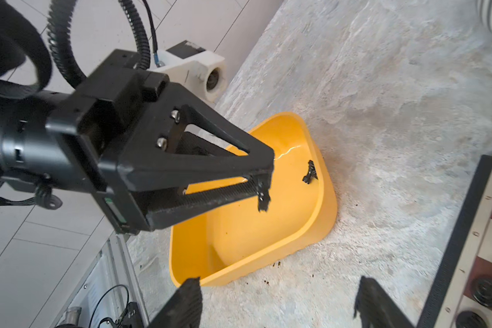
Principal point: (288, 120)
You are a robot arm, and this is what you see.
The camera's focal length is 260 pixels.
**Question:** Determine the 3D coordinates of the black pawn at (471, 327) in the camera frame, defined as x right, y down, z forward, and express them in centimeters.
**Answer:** (14.4, 12.6, 19.3)

